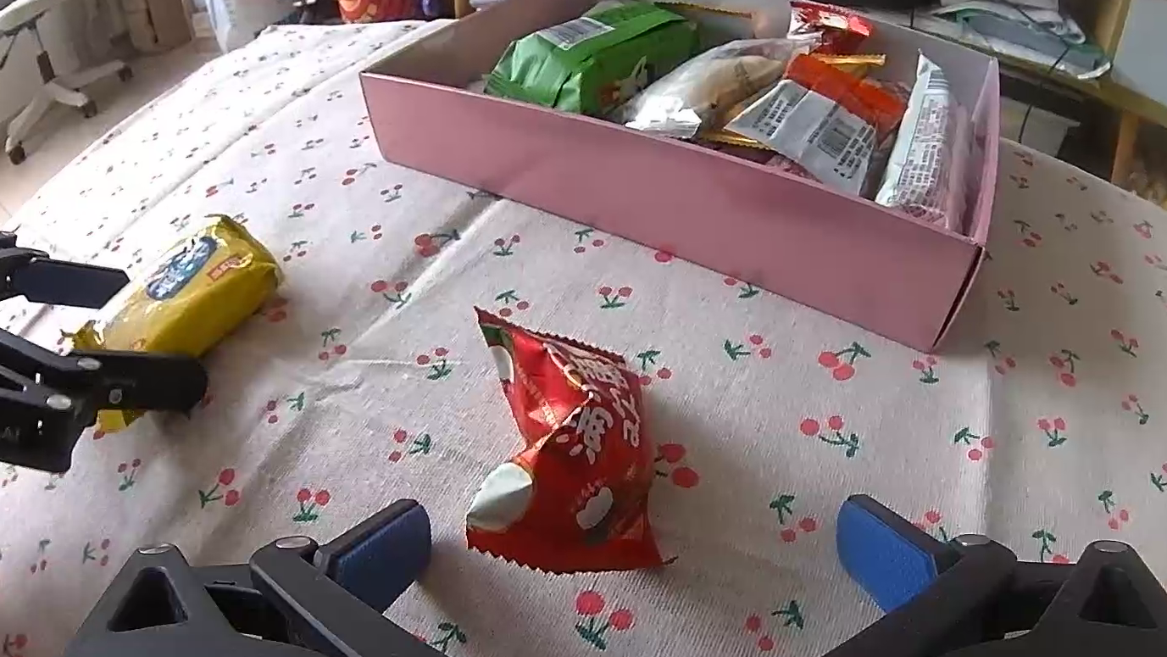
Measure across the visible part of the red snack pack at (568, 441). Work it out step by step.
True size ≈ 5.1 cm
Opposite edges: (562, 572), (573, 340)
Apparent size = sqrt((573 - 562)^2 + (572 - 340)^2) = 232 px
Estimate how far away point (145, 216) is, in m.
0.26
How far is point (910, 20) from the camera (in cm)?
79.2
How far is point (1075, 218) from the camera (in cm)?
24.8
